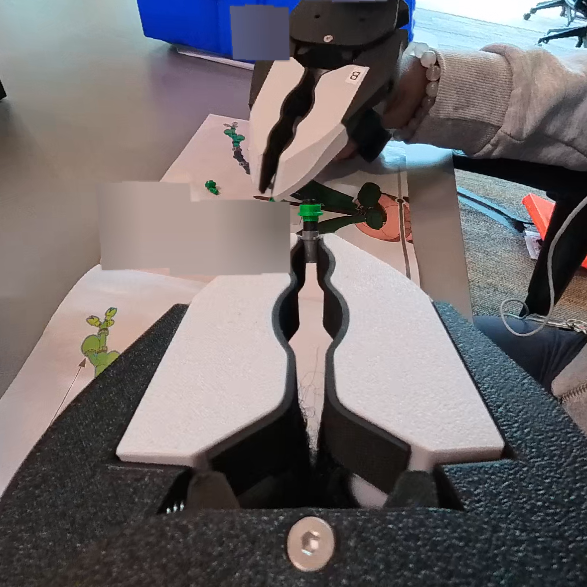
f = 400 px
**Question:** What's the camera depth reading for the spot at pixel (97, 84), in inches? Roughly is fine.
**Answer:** Around 14 inches.

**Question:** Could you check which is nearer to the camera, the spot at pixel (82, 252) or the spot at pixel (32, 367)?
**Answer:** The spot at pixel (32, 367), I think.

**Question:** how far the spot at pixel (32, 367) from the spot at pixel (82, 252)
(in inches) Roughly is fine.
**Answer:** approx 3 inches

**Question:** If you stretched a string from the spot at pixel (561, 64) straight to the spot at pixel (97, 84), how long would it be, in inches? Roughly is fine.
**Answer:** I get 15 inches.

